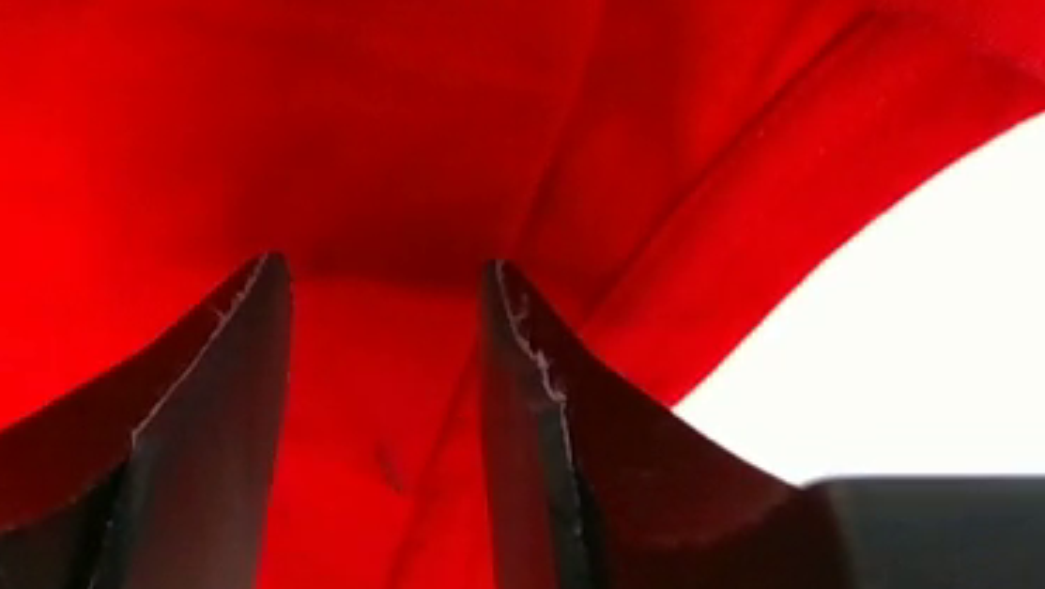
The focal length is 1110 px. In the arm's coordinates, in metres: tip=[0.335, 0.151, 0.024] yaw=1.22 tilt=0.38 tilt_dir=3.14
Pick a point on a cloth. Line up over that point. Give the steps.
Cloth: at (384, 288)
Spot straight below the gripper: (388, 257)
Gap right in the image ~ -0.001 m
Gap up in the image ~ -0.006 m
Image right, in the arm's axes = (cos(yaw), sin(yaw)) = (cos(1.22), sin(1.22)) = (0.344, 0.939)
Image up, in the arm's axes = (-sin(yaw), cos(yaw)) = (-0.939, 0.344)
Move = gap right * image right + gap up * image up = -0.001 * (0.344, 0.939) + (-0.006) * (-0.939, 0.344) = (0.005, -0.003) m
New position = tip + move = (0.335, 0.151) + (0.005, -0.003) = (0.340, 0.148) m
Distance to move = sqrt(0.005**2 + (-0.003)**2) = 0.006 m
Lined up before the move (within 0.02 m)? 0.006 < 0.02, so yes
